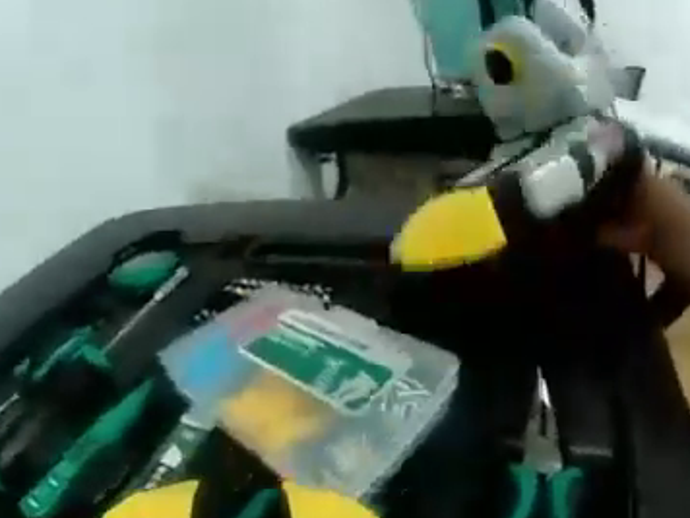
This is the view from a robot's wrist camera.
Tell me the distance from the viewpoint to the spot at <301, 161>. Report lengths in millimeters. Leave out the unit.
1238
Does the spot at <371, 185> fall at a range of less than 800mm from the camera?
no
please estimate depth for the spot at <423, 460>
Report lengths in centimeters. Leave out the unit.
14.1
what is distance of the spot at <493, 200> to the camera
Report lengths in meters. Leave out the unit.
0.164
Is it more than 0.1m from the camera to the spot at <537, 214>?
yes
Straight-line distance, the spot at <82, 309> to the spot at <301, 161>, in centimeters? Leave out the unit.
102.8
